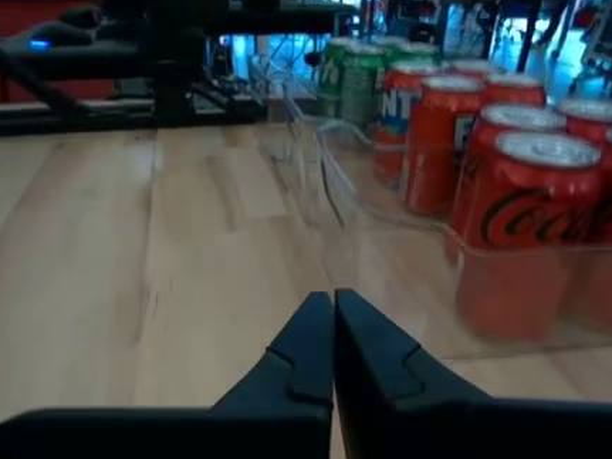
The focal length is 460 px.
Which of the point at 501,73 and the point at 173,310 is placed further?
the point at 501,73

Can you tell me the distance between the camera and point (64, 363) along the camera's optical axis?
0.904ft

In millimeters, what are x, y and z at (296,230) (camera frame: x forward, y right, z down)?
(432, -10, 2)

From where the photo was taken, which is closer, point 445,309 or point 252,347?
point 252,347

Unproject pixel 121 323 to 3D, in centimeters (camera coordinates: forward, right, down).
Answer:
(30.9, -12.7, 6.5)

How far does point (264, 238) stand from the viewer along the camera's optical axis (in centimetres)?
41.7

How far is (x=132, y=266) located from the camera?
1.213ft

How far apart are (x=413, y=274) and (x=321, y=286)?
78 millimetres

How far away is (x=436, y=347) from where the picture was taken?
30.5cm

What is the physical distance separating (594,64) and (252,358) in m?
4.867

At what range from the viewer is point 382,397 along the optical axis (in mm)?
63

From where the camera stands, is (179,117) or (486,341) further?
(179,117)

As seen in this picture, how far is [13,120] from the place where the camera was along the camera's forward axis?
0.653m

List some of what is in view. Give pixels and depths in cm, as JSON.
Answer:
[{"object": "soda cans", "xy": [534, 236], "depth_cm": 27.0}]

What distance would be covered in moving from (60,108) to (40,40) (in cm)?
39.6

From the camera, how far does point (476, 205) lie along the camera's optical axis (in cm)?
29.1

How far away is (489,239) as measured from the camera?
28.3 centimetres

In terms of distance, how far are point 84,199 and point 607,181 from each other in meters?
0.455
